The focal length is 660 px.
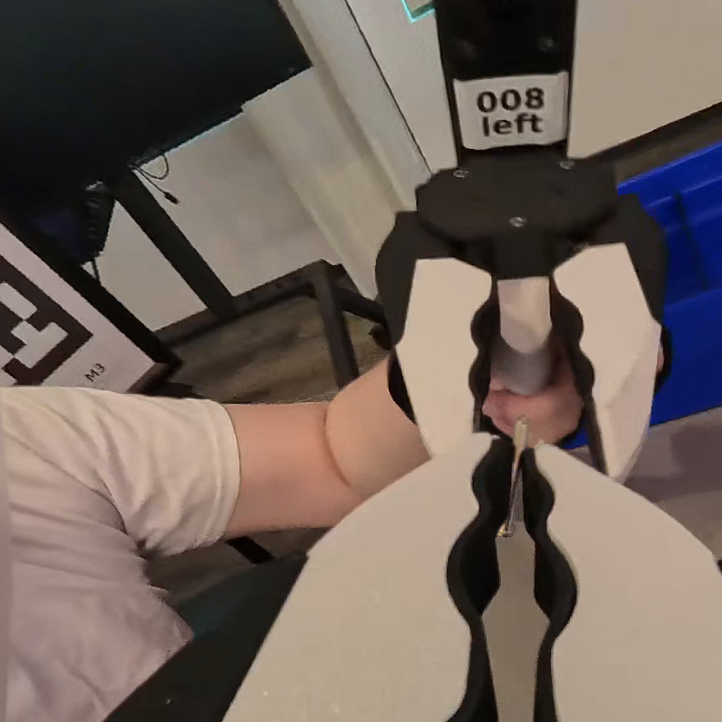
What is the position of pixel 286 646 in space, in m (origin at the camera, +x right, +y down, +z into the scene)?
(-0.009, 0.034, 0.078)

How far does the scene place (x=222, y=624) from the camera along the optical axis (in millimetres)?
83

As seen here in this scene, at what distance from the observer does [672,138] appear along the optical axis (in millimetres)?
2694

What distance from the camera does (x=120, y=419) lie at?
496 mm

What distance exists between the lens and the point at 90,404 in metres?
0.50

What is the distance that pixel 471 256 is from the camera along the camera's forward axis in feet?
0.78

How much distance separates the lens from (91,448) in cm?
48.3

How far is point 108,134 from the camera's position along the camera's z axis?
187.1 cm

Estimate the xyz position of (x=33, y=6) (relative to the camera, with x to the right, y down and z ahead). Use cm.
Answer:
(-63.2, -69.0, 175.2)

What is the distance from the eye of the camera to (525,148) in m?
0.26

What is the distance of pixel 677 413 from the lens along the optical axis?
45.4 cm

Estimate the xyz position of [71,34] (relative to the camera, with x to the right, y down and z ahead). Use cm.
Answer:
(-57.1, -65.2, 176.6)
